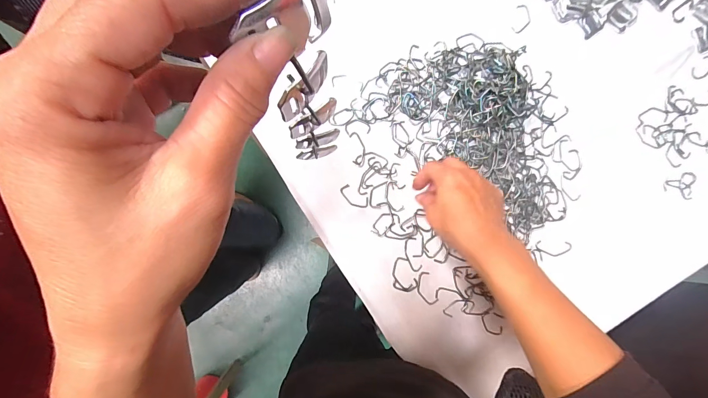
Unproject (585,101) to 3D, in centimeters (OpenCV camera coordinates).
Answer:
(28.7, -12.1, 41.0)

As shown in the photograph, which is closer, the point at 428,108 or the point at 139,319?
the point at 139,319

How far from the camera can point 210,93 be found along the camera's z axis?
9.8 centimetres

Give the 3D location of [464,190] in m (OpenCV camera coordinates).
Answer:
(0.102, -0.008, 0.305)

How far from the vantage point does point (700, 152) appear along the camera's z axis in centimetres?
41.4

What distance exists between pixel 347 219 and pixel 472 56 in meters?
0.255

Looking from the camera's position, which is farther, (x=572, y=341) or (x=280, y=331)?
(x=280, y=331)

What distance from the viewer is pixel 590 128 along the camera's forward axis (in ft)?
1.342

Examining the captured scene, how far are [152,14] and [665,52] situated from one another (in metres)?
0.571

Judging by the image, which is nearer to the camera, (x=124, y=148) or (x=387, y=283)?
(x=124, y=148)

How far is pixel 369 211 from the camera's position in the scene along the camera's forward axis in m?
0.404

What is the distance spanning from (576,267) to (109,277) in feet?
1.546

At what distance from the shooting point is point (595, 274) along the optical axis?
1.338 feet

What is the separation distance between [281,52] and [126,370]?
0.120 meters

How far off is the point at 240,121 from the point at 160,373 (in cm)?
11.9

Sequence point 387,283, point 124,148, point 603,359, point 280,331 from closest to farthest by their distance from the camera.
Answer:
1. point 124,148
2. point 603,359
3. point 387,283
4. point 280,331

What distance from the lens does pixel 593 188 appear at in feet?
1.340

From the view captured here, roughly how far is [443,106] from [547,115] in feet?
0.437

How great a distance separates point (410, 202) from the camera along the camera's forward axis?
0.403 meters

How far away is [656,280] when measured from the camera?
415mm

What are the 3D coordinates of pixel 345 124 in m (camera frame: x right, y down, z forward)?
(-0.011, -0.092, 0.404)

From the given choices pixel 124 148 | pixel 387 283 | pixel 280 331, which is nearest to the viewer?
pixel 124 148

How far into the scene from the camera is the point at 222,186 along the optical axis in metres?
0.099
